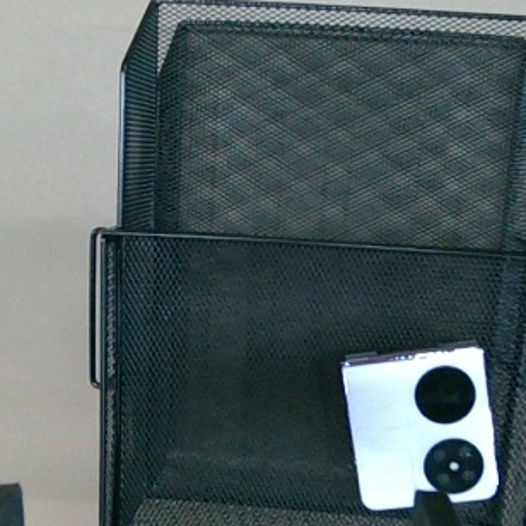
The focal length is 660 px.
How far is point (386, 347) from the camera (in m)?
0.491
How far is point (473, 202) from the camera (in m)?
0.470
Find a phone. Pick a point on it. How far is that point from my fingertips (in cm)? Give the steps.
Where the fingertips would meet: pixel (223, 502), depth: about 16.4 cm
Phone: pixel (420, 427), depth: about 35.2 cm
Ahead = object depth - fingertip depth = 35.2 - 16.4 = 18.8 cm
Right of the fingertips: about 9.3 cm
Down from the fingertips: about 2.9 cm
Straight-line distance = sqrt(ahead^2 + right^2 + down^2) = sqrt(18.8^2 + 9.3^2 + 2.9^2) = 21.2 cm
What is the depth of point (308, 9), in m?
0.398
